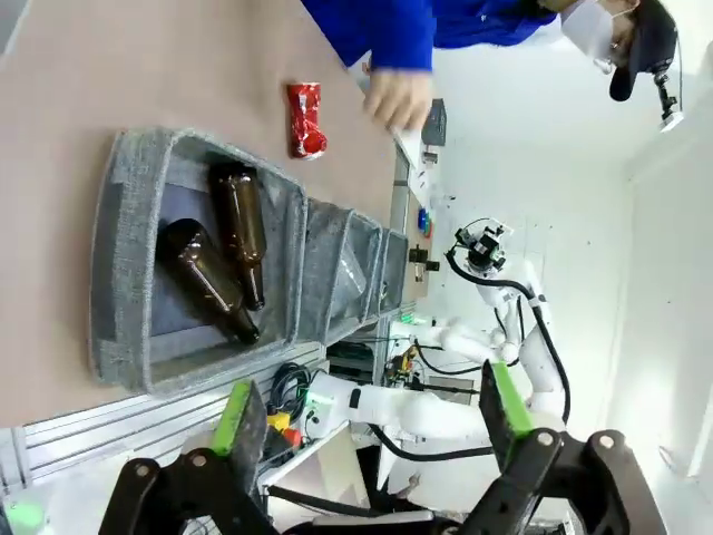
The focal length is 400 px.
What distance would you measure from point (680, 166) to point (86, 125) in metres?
3.37

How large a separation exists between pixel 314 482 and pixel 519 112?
123.28 inches

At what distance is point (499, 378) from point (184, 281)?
0.36 meters

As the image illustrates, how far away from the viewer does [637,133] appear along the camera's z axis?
262.1 cm

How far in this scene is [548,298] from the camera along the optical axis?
11.711ft

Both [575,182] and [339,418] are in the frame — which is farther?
[575,182]

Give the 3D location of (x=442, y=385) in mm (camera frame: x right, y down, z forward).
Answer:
(644, 843, 2929)

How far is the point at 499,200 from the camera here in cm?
371.0

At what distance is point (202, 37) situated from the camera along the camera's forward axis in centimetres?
38.4

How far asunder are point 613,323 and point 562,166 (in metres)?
1.61

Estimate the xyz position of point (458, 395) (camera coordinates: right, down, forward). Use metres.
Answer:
(0.723, 0.872, 2.748)

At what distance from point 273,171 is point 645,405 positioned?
3312 millimetres

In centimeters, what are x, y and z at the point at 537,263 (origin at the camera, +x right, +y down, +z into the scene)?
(172.1, -9.6, 360.5)

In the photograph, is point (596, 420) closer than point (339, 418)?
No

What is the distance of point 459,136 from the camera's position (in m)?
3.81

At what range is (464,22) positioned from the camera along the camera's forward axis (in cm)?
67.4

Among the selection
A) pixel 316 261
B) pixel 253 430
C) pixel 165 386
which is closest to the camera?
pixel 253 430

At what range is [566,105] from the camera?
2664mm

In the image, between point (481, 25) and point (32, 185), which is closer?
point (32, 185)

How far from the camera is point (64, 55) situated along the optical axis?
0.747ft

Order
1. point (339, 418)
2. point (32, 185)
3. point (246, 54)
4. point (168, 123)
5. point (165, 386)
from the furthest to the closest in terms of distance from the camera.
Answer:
point (339, 418) > point (246, 54) > point (168, 123) > point (165, 386) > point (32, 185)

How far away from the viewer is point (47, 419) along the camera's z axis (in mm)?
250

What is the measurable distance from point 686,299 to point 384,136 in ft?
8.00
